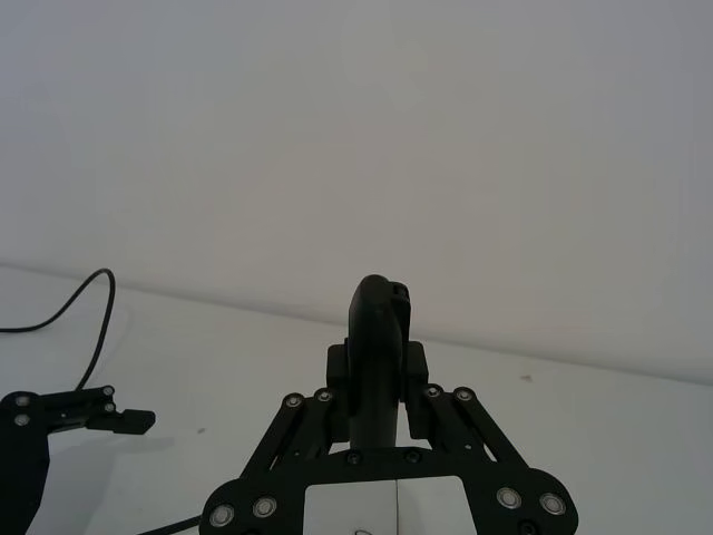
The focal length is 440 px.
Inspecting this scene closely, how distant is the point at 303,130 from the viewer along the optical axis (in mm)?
407

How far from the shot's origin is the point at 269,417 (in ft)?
1.08

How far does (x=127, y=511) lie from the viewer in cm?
26.2

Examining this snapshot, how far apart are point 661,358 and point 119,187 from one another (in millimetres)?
576

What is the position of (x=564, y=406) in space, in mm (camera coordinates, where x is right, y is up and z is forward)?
(163, -110, 345)

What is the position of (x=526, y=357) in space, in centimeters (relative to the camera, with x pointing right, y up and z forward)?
(15.5, -8.3, 40.3)

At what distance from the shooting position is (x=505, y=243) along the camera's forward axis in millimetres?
400

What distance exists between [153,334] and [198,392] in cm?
10.3

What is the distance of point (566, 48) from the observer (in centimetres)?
33.4

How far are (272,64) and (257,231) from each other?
166mm

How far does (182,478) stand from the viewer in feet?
0.93

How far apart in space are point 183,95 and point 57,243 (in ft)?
0.88

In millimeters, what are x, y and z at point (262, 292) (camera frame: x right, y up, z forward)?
(-110, -29, 502)

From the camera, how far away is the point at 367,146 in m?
0.40

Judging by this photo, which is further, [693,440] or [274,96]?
[274,96]

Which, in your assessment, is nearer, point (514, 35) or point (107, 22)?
point (514, 35)

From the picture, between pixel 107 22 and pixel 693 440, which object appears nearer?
pixel 693 440

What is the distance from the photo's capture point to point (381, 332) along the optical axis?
0.15 metres

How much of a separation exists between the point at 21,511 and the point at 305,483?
0.15m

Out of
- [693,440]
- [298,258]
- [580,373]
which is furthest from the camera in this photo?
[298,258]

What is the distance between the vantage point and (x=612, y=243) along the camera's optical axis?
371 mm

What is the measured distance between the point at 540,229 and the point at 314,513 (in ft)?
1.14

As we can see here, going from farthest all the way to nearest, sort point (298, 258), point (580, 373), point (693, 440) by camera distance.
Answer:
point (298, 258) > point (580, 373) > point (693, 440)
